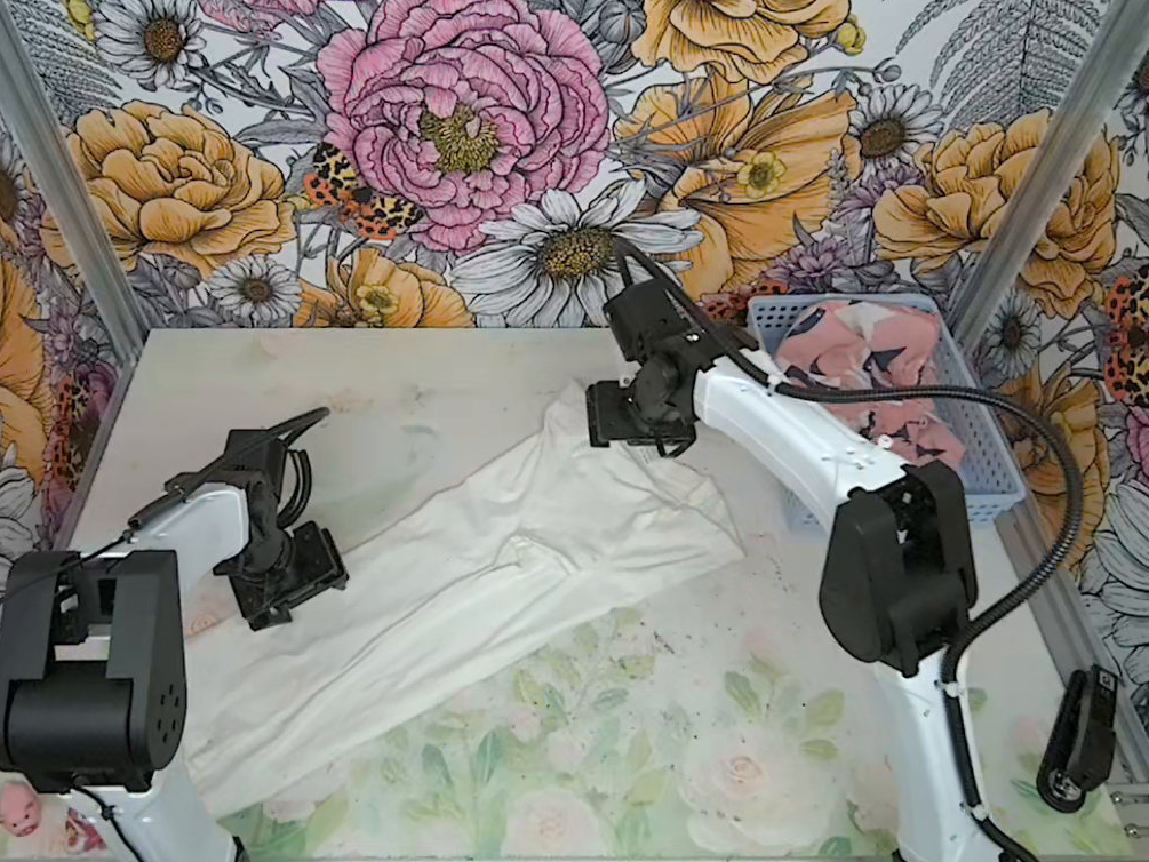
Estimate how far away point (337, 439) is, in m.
1.136
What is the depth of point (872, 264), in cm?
119.5
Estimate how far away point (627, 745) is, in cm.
87.2
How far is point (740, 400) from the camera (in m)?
0.684
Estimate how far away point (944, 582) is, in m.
0.599
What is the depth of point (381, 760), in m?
0.862
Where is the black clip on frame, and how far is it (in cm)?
(1076, 760), 81.5 cm
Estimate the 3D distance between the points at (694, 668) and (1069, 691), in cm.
38.7
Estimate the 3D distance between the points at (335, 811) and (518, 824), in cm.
17.6
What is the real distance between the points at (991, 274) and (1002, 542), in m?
0.372
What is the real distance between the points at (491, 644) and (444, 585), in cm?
8.6
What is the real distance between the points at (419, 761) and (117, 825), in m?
0.366
